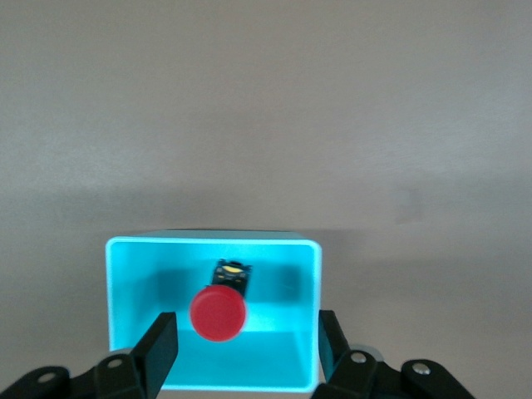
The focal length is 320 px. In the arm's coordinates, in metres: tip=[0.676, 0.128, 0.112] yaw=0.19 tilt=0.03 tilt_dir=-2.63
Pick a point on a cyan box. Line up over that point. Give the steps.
Cyan box: at (158, 269)
Going straight down, the gripper lands at: (260, 260)
Error right in the picture: about -0.091 m
Error up in the picture: about -0.006 m
Picture right, in the arm's axes = (cos(yaw), sin(yaw)) = (cos(0.19), sin(0.19)) = (0.982, 0.189)
Picture up, in the arm's axes = (-sin(yaw), cos(yaw)) = (-0.189, 0.982)
Move = error right * picture right + error up * picture up = -0.091 * (0.982, 0.189) + (-0.006) * (-0.189, 0.982) = (-0.088, -0.023) m
Goal = tip + move = (0.676, 0.128) + (-0.088, -0.023) = (0.588, 0.105) m
Distance to move = sqrt((-0.088)^2 + (-0.023)^2) = 0.091 m
Lined up before moving (within 0.02 m)? 0.091 >= 0.02, so no
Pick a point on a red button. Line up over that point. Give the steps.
Red button: at (219, 307)
Going straight down, the gripper lands at: (260, 260)
Error right in the picture: about -0.023 m
Error up in the picture: about -0.009 m
Picture right, in the arm's axes = (cos(yaw), sin(yaw)) = (cos(0.19), sin(0.19)) = (0.982, 0.189)
Picture up, in the arm's axes = (-sin(yaw), cos(yaw)) = (-0.189, 0.982)
Move = error right * picture right + error up * picture up = -0.023 * (0.982, 0.189) + (-0.009) * (-0.189, 0.982) = (-0.021, -0.013) m
Goal = tip + move = (0.676, 0.128) + (-0.021, -0.013) = (0.655, 0.115) m
Distance to move = sqrt((-0.021)^2 + (-0.013)^2) = 0.025 m
Lined up before moving (within 0.02 m)? 0.025 >= 0.02, so no
